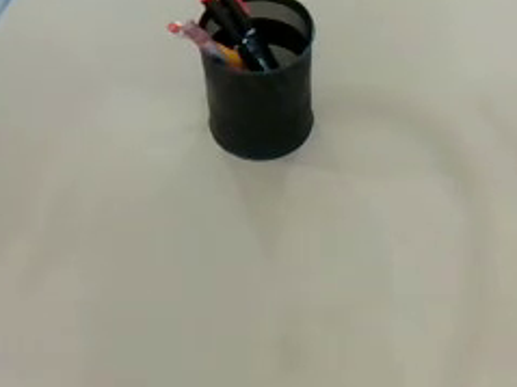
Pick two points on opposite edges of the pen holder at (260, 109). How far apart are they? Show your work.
Physical size ≈ 7.4 cm
Edges: (204, 74), (310, 74)
Size in the image = 310 - 204 = 106 px
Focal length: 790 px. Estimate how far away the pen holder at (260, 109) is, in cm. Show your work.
Distance from the camera = focal length * physical size / size in the image = 790 * 7.4 / 106 = 55.2 cm
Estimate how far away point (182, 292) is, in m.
0.552
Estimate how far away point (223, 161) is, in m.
0.597
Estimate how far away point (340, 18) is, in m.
0.648
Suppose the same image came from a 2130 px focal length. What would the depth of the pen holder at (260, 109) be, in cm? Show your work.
Distance from the camera = focal length * physical size / size in the image = 2130 * 7.4 / 106 = 148.7 cm
